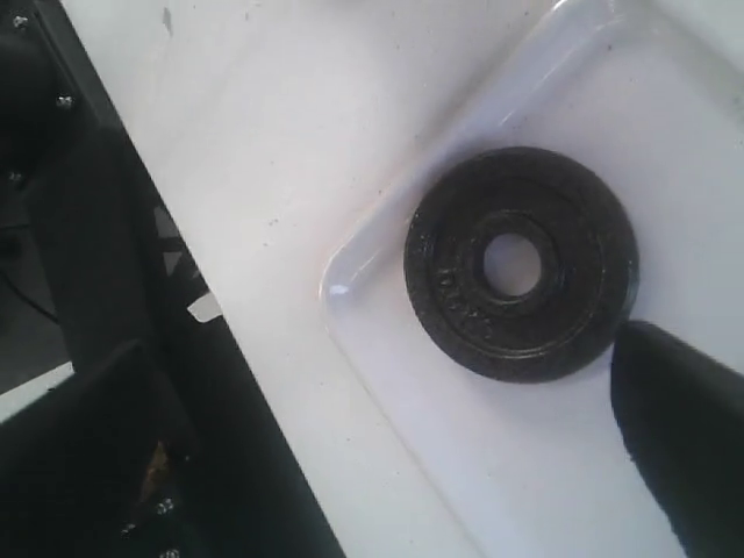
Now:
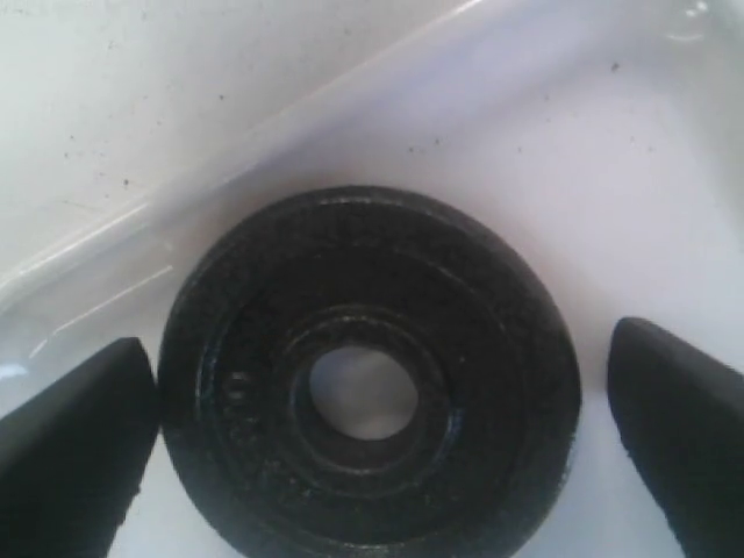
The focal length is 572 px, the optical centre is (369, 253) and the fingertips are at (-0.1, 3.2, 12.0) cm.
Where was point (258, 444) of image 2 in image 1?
[462, 305]
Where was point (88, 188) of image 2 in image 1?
[363, 200]
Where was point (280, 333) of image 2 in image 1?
[461, 238]
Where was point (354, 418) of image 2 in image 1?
[510, 285]
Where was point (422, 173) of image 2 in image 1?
[524, 136]
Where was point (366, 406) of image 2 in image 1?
[515, 278]
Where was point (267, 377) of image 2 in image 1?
[458, 264]
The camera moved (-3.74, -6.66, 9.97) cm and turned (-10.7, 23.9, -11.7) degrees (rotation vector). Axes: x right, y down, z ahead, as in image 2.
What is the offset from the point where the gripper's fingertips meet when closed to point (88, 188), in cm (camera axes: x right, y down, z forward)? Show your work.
In image 1: (363, 200)
Lens distortion: small
With the camera's turn undone = (363, 200) rotated by (10.7, -23.9, 11.7) degrees = (129, 51)
Parallax in y = 51 - 188 = -137 px
Pixels from centre = 51 - 253 = -202 px
Depth = (focal length · move down - pixels from centre · move ahead) / parallax = (572 · (-6.66) - (-202) · 9.97) / (-137) = (-3809.52 - (-2013.94)) / (-137) = -1795.58 / (-137) = 13.1 cm
Right of the camera = (x - centre x) · depth / focal length = (88 - 369) · 13.1 / 572 = -6.4 cm
Down from the camera = (y - centre y) · depth / focal length = (188 - 253) · 13.1 / 572 = -1.5 cm
From the fingertips = (right, down, depth) - fingertips = (-6.4, -1.5, 13.1) - (-0.1, 3.2, 12.0) = (-6.3, -4.7, 1.1) cm
If I closed now, would that point be between the fingertips? no
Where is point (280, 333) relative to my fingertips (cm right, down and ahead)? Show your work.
In image 1: (461, 238)
Lens distortion: small
With the camera's turn undone = (461, 238) rotated by (10.7, -23.9, 11.7) degrees = (231, 122)
Parallax in y = 122 - 333 = -211 px
Pixels from centre = 122 - 253 = -131 px
Depth = (focal length · move down - pixels from centre · move ahead) / parallax = (572 · (-6.66) - (-131) · 9.97) / (-211) = (-3809.52 - (-1306.07)) / (-211) = -2503.45 / (-211) = 11.9 cm
Right of the camera = (x - centre x) · depth / focal length = (280 - 369) · 11.9 / 572 = -1.9 cm
Down from the camera = (y - centre y) · depth / focal length = (333 - 253) · 11.9 / 572 = 1.7 cm
From the fingertips = (right, down, depth) - fingertips = (-1.9, 1.7, 11.9) - (-0.1, 3.2, 12.0) = (-1.8, -1.5, -0.1) cm
If I closed now, would that point be between the fingertips? maybe
